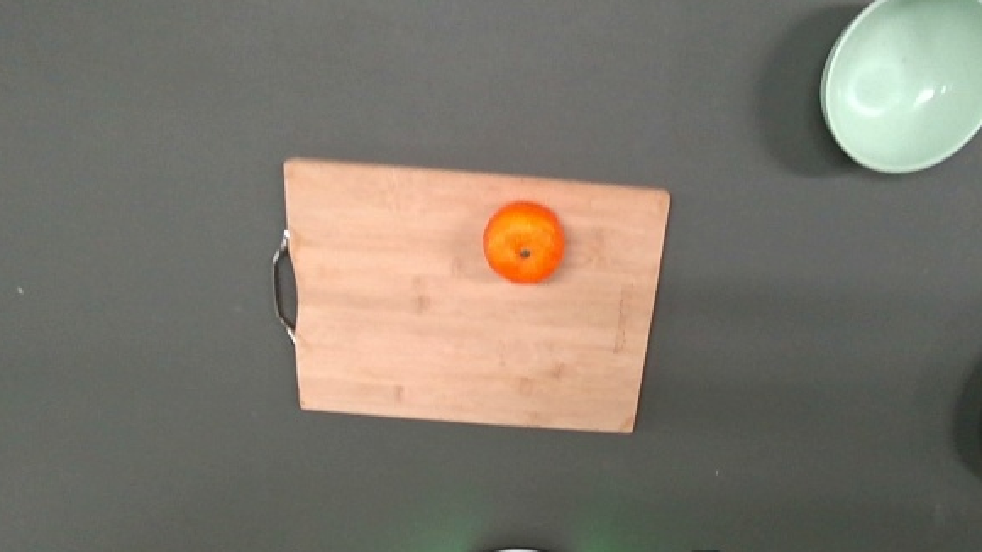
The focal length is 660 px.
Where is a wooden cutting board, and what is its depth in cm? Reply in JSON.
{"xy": [410, 331], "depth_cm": 61.1}
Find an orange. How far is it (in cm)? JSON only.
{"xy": [524, 234], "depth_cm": 52.0}
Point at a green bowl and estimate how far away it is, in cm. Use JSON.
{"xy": [915, 70], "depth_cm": 53.2}
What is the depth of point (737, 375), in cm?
64.5
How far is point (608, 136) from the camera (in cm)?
55.8
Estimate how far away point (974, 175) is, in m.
0.574
